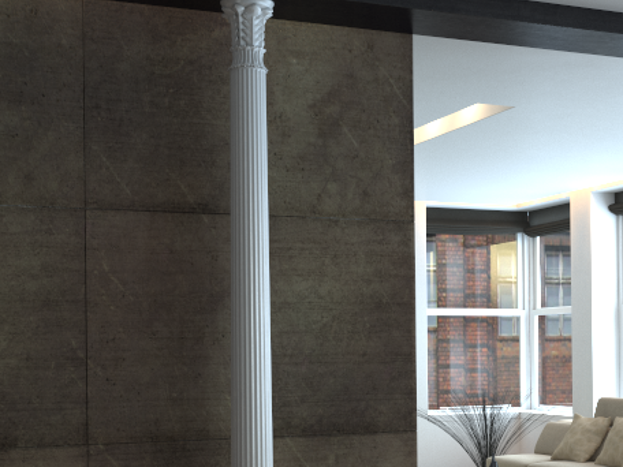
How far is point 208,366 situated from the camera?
5410mm

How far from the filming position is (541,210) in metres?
13.8

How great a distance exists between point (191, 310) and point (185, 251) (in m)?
0.26

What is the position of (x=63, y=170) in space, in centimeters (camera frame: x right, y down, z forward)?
(-104, -26, 529)

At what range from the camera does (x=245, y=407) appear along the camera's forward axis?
5.15m

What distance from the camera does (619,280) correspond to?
12.3m

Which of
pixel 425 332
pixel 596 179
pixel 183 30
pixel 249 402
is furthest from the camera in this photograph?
pixel 425 332

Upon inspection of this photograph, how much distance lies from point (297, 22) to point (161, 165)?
93 centimetres

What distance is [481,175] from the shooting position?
1118 cm

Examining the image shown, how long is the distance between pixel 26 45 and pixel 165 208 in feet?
2.86

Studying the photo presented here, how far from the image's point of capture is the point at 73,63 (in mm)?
5345

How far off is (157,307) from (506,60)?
260 cm

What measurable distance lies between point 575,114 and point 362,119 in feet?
9.73

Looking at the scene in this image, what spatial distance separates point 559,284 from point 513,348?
986 mm

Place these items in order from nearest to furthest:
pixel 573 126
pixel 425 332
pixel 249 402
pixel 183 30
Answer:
1. pixel 249 402
2. pixel 183 30
3. pixel 573 126
4. pixel 425 332

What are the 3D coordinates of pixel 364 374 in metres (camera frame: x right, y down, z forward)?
(0.24, 0.66, 5.65)

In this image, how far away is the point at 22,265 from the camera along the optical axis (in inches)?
204

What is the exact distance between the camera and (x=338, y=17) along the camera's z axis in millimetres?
5587

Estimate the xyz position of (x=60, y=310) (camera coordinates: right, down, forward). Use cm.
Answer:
(-105, 33, 522)

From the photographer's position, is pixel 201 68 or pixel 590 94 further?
pixel 590 94

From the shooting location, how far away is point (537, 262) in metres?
14.0

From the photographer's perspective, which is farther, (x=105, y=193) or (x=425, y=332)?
(x=425, y=332)
